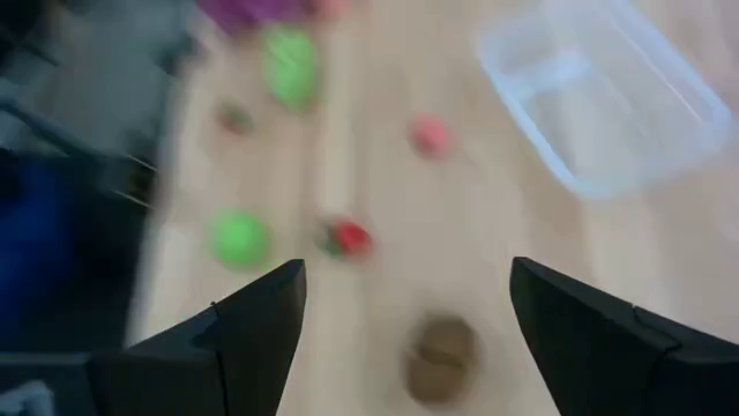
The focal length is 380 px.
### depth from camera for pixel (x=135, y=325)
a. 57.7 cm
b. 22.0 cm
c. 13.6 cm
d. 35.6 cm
d

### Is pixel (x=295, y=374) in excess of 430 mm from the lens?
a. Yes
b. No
b

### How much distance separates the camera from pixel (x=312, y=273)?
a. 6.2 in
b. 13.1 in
b

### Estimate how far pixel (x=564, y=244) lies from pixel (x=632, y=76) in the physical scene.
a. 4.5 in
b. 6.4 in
b

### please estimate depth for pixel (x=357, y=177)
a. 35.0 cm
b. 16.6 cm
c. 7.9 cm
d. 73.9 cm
a

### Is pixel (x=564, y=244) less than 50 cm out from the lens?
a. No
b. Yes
b

